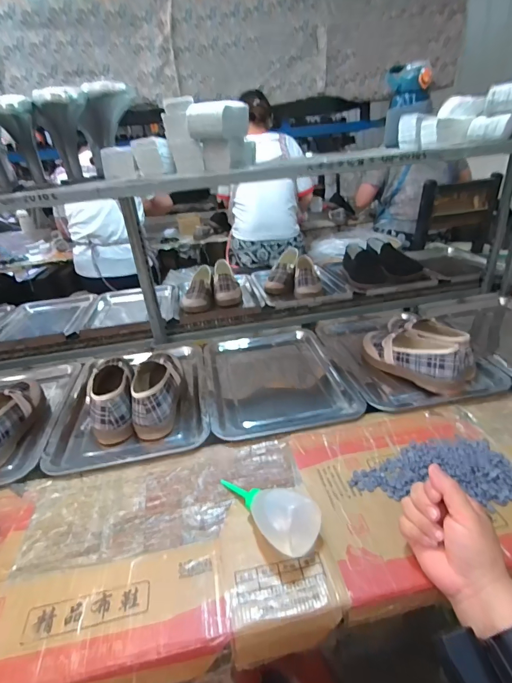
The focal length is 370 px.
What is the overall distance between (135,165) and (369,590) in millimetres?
807

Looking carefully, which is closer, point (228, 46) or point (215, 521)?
point (215, 521)

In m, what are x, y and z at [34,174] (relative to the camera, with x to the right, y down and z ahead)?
(-0.557, -0.419, 0.926)

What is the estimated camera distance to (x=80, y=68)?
194.8 cm

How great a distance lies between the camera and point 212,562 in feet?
1.385

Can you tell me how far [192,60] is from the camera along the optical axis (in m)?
2.012

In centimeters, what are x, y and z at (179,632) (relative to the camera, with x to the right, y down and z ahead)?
(-7.7, 29.2, 37.0)

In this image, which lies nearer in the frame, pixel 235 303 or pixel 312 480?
pixel 312 480

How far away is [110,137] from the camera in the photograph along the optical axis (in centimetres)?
89.7

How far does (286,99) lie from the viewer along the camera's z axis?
2207 millimetres

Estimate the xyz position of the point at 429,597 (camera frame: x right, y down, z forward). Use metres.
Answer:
(0.180, 0.266, 0.383)

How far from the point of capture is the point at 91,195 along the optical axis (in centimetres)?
56.8

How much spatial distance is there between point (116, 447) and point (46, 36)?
2.269m

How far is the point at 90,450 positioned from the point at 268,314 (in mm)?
605

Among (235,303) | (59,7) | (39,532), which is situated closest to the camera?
(39,532)

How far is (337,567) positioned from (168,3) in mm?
2558

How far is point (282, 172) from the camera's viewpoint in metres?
0.599

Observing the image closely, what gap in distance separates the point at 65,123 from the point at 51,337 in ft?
1.736

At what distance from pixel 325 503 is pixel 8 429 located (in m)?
0.530

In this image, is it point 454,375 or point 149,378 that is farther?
point 149,378

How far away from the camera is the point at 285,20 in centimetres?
206.4

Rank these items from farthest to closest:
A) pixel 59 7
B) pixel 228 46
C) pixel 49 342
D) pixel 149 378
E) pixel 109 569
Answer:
pixel 228 46
pixel 59 7
pixel 49 342
pixel 149 378
pixel 109 569

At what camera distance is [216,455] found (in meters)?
0.573
